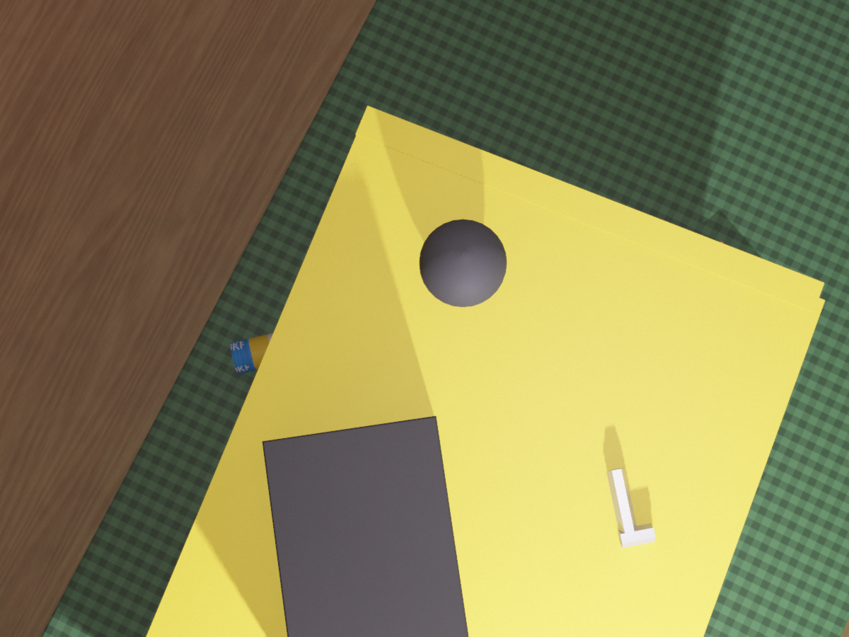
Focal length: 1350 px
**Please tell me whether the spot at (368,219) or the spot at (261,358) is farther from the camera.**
spot at (261,358)

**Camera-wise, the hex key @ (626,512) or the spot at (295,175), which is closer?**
hex key @ (626,512)

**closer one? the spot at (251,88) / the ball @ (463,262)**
ball @ (463,262)

